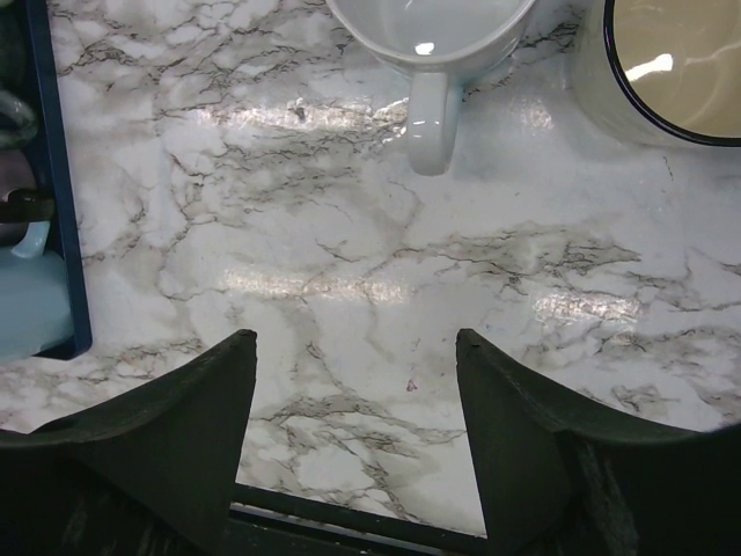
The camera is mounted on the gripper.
If the photo is rotated 180 degrees, on which side of the cream mug near (657, 66) does the white mug near (444, 43) appear, right or left?
right
Stitching this image onto the left end of a panorama, would the dark blue tray near (44, 153) sit nearer the stitch line than the far edge?
no
Is the list [the white mug near (444, 43), the cream mug near (657, 66)] already sorted by image x from largest to smallest, with x growing rightward?
no
